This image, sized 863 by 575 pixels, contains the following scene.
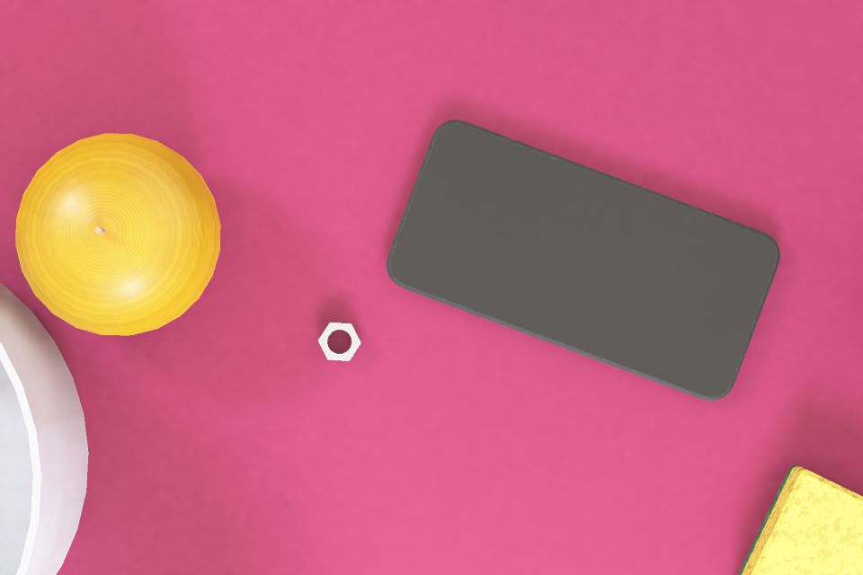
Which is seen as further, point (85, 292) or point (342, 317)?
point (342, 317)

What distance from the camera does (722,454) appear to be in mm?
846

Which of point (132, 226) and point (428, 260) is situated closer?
point (132, 226)

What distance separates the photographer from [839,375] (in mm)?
846

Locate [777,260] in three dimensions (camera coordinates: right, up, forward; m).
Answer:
(0.149, 0.011, 0.839)

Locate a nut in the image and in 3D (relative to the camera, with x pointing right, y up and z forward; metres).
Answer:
(329,351), at (-0.044, -0.028, 0.839)

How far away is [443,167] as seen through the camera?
840mm

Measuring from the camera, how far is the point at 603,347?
2.752ft

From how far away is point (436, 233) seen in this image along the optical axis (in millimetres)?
839

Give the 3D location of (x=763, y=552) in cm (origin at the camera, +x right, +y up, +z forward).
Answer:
(14.0, -11.1, 81.9)

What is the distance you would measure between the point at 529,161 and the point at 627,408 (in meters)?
0.12

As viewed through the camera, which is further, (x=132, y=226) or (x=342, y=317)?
(x=342, y=317)

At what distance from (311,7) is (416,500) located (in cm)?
22.0

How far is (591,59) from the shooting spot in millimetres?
848

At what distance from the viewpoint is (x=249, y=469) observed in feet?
2.78

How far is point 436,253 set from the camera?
2.754ft

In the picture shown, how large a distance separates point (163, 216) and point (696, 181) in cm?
23.4

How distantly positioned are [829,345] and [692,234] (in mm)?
77
